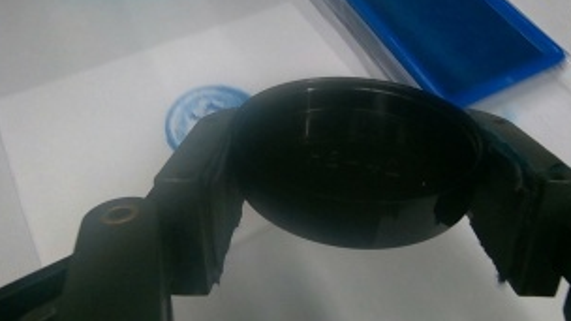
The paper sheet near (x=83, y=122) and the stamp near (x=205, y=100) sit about 5.0 centimeters from each other.
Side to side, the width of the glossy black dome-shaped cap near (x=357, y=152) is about 5.0 centimeters.
